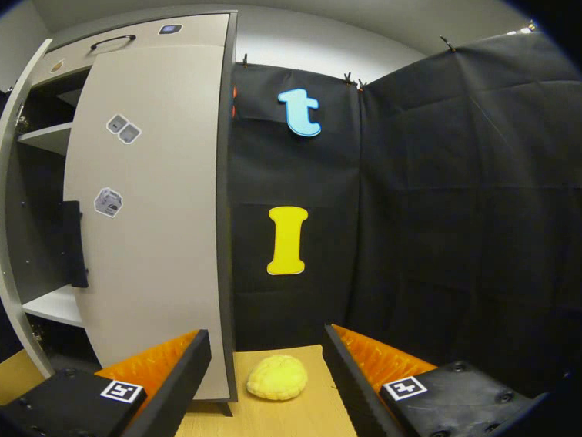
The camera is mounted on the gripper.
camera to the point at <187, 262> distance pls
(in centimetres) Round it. 33
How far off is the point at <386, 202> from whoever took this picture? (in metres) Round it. 0.96
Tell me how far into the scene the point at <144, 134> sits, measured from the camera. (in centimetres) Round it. 30
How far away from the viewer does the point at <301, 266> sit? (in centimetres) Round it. 102
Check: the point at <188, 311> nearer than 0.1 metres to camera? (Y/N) N
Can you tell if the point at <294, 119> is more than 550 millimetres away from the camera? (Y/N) Y
